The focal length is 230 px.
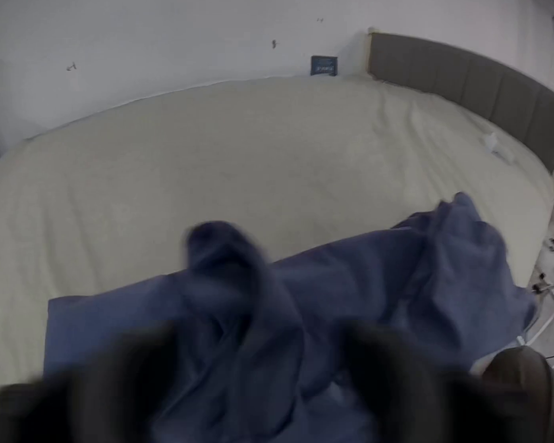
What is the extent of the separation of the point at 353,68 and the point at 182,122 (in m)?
1.231

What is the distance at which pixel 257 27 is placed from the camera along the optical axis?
82.2 cm

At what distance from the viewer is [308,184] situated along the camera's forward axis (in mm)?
277

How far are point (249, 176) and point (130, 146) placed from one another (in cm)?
26.8

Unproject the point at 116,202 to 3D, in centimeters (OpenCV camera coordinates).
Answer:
(-20.4, -2.4, 23.9)

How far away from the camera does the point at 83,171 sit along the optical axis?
0.294 meters

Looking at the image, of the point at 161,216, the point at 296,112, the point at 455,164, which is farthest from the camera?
the point at 296,112

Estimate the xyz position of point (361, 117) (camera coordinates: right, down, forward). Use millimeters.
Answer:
(206, -247, 480)

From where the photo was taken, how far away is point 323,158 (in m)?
0.327

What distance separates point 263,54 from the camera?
926 millimetres

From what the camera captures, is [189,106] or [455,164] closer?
[455,164]

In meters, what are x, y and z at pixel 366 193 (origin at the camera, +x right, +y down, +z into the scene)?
(0.114, -0.035, 0.272)

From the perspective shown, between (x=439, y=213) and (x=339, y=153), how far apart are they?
0.207 m

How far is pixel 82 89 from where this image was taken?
2.126 feet

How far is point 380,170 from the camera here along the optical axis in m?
0.315

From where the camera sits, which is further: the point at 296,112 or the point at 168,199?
the point at 296,112

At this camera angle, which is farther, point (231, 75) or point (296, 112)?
point (231, 75)

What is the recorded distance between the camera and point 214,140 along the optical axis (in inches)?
14.13

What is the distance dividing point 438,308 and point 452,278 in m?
0.029

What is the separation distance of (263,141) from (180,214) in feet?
0.650

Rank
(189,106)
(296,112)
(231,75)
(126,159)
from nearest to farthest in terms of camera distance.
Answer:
(126,159), (296,112), (189,106), (231,75)

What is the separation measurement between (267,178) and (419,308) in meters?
0.220

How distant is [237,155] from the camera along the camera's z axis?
322 mm
